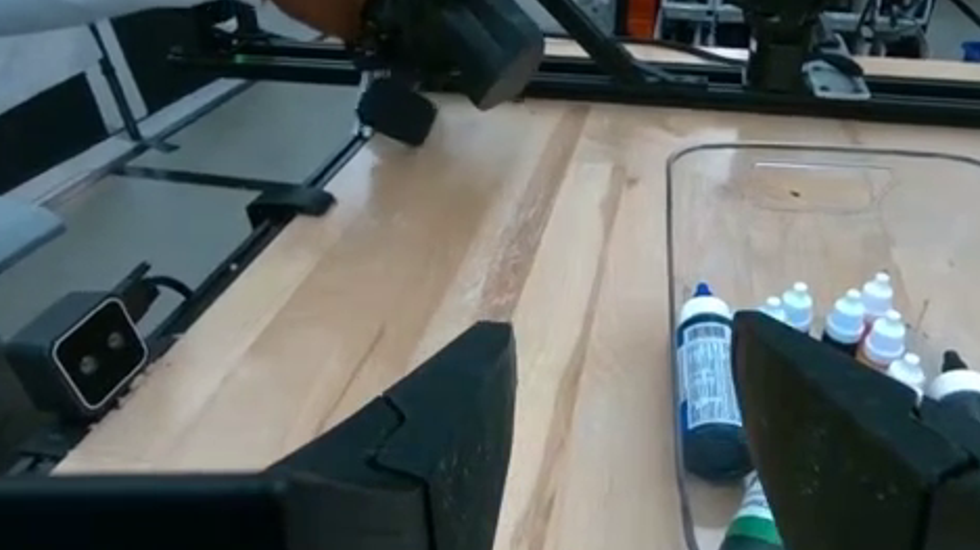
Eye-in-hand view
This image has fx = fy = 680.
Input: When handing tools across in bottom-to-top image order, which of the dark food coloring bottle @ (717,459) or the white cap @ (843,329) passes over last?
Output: the white cap
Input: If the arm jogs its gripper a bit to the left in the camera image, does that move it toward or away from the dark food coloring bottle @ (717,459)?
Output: away from
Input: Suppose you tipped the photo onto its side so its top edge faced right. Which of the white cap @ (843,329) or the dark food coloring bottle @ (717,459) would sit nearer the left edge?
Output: the dark food coloring bottle
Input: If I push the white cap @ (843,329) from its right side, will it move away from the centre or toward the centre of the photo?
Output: toward the centre
